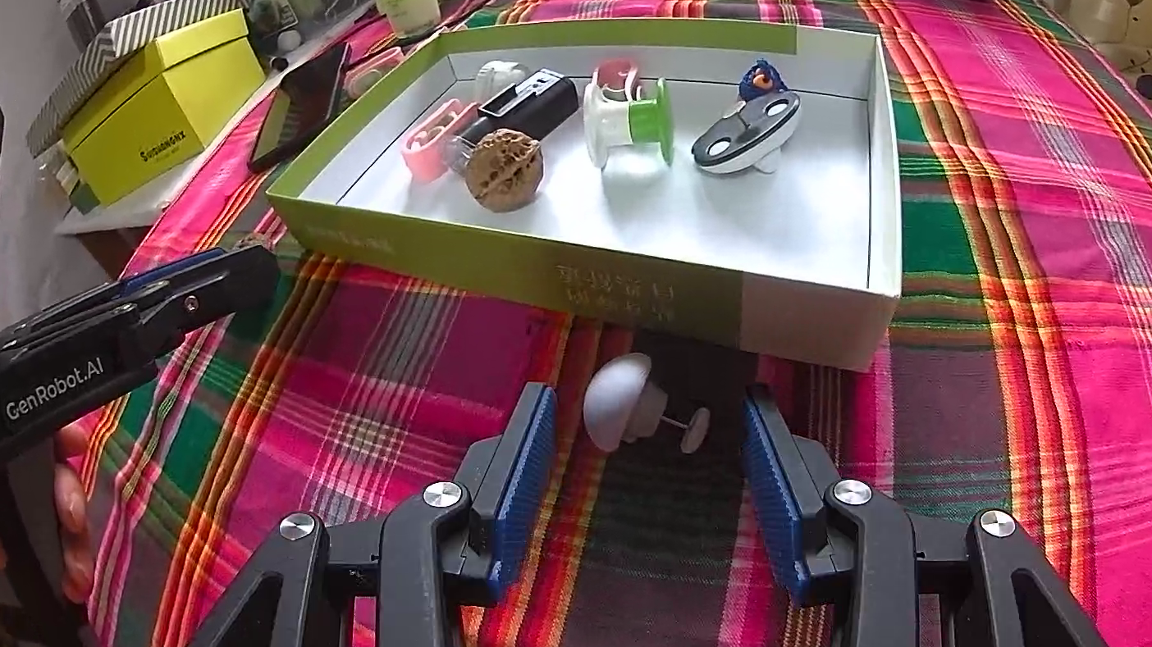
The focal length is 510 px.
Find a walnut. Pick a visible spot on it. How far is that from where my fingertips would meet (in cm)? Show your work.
Where the fingertips would meet: at (645, 409), depth ≈ 12.9 cm
Walnut: at (505, 170), depth ≈ 17.7 cm
Forward = object depth − fingertip depth = 17.7 − 12.9 = 4.8 cm
Right of the fingertips ≈ -5.0 cm
Down from the fingertips ≈ -7.3 cm
Straight-line distance = √(forward² + right² + down²) = √(4.8² + (-5.0)² + (-7.3)²) = 10.1 cm
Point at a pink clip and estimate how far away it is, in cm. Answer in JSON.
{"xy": [423, 148], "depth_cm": 20.5}
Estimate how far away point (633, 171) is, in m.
0.199
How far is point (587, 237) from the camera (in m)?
0.179
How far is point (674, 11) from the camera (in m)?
0.302
